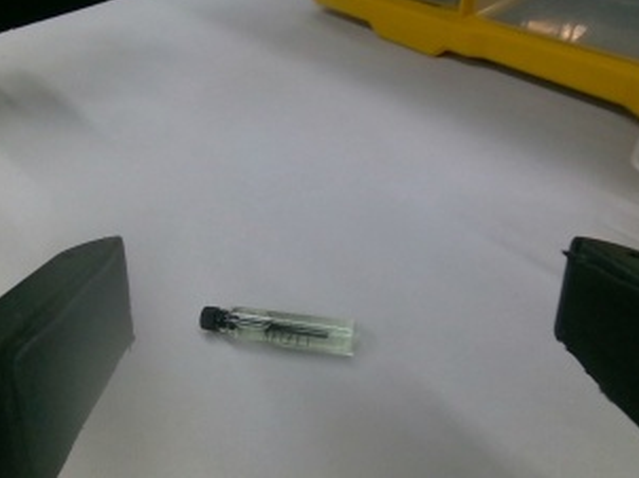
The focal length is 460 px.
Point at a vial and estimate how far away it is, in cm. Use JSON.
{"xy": [301, 333], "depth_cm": 14.9}
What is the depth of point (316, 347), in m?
0.147
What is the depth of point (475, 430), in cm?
12.7
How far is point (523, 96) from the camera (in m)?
0.240
